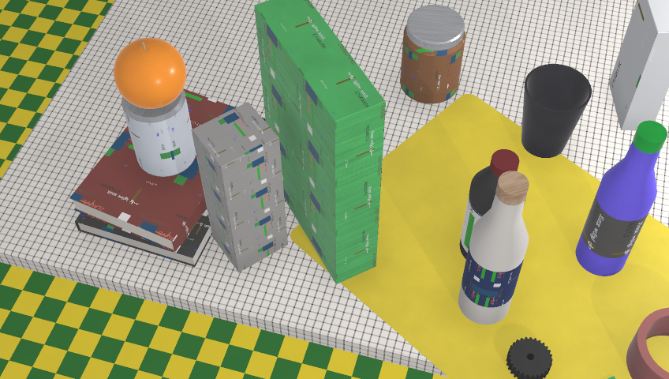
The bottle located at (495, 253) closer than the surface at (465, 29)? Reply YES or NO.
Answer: YES
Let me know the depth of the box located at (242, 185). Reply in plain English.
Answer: 978 mm from the camera.
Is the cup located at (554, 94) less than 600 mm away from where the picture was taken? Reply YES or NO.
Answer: NO
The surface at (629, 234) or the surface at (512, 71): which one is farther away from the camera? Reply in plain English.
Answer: The surface at (512, 71) is more distant.
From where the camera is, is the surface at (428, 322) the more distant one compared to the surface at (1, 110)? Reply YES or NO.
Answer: NO
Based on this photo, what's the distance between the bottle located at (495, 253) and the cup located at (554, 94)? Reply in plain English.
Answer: Around 339 mm.
